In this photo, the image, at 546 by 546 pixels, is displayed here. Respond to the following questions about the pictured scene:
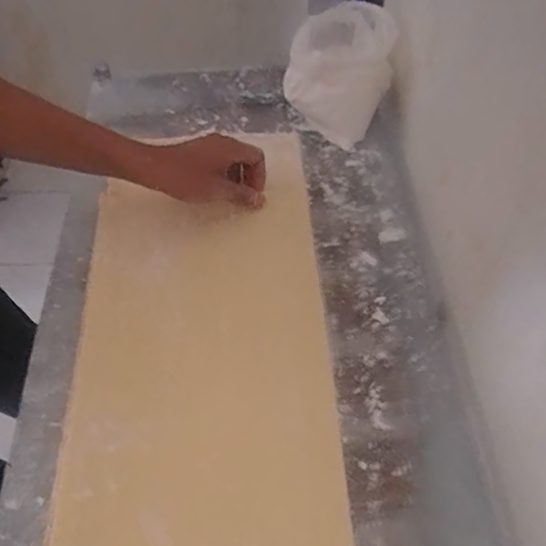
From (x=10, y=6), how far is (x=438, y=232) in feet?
4.383

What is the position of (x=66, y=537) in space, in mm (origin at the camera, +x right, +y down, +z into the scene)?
(-154, 197, 383)

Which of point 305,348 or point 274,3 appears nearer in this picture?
point 305,348

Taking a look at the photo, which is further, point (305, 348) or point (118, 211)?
point (118, 211)

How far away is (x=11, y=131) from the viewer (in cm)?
45.5

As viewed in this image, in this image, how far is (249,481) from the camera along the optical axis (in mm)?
417

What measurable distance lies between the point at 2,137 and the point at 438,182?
417 mm

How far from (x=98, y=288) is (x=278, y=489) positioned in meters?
0.254

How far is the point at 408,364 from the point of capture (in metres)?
0.484

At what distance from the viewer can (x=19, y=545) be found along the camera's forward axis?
38.0 cm

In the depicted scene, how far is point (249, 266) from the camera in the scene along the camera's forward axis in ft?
1.758

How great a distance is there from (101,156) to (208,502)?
314mm

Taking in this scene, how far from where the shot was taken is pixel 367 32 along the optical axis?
60.8 centimetres

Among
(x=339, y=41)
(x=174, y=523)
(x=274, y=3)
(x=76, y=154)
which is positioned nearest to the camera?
(x=174, y=523)

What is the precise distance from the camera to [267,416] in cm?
45.0

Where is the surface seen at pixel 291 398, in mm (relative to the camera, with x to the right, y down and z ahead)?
(16, 111, 461)

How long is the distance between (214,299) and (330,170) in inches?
8.76

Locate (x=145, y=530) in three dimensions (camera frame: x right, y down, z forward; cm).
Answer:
(-9.6, 19.4, 39.0)

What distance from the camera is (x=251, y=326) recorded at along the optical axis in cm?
49.9

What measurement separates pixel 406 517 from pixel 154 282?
0.307 meters

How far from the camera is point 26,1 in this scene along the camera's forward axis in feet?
4.385

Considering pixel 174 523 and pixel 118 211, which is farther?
pixel 118 211

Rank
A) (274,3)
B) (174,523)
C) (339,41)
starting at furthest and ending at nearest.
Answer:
(274,3) → (339,41) → (174,523)
